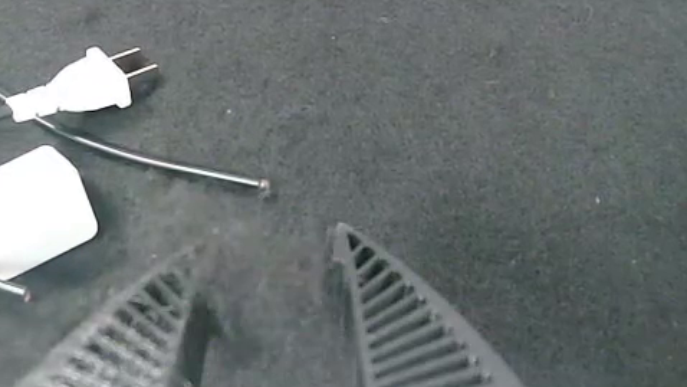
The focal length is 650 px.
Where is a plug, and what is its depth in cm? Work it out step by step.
Pixel: (92, 84)
Edge pixels: (79, 59), (86, 111)
Size in the image = sqrt((86 - 79)**2 + (111 - 59)**2) = 52 px
True size ~ 1.8 cm
Depth = focal length * true size / size in the image = 650 * 1.8 / 52 = 22.5 cm
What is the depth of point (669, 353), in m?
0.176
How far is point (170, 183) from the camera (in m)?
0.220
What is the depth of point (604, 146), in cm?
20.6
